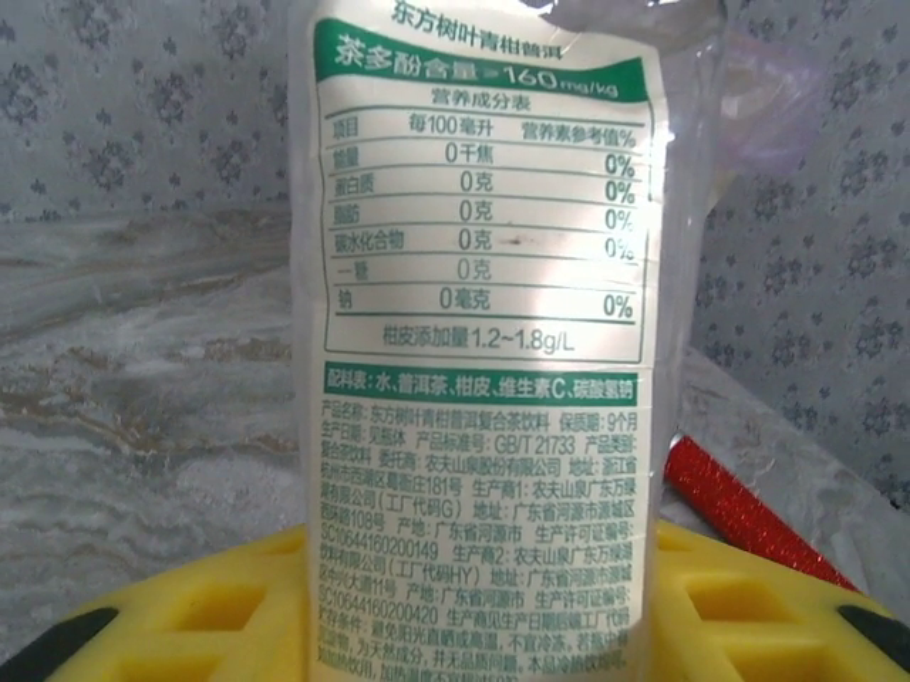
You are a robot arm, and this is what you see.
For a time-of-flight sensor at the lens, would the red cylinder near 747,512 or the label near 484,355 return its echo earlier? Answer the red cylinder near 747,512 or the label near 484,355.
the label

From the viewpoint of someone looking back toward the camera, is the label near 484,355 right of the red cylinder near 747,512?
yes

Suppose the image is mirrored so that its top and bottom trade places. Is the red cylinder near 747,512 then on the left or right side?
right

